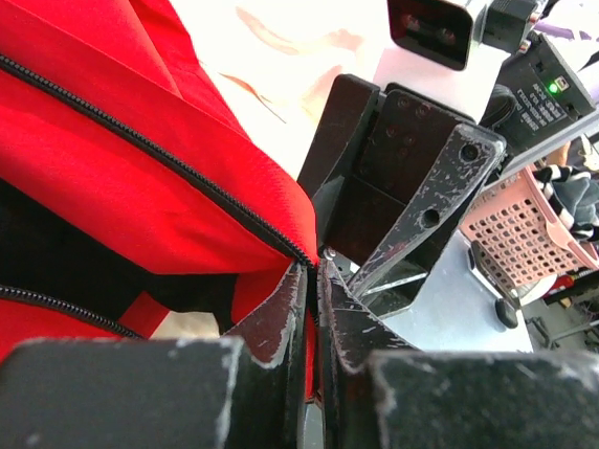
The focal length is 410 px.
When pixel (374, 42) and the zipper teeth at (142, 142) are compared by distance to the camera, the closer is the zipper teeth at (142, 142).
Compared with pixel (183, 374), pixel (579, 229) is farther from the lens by 728 mm.
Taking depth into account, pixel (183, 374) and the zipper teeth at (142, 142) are 115 mm apart.
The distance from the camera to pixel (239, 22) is 530 mm.
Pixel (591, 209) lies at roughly 761 mm from the camera.
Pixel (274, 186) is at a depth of 138 mm.
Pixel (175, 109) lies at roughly 135 mm from the camera.
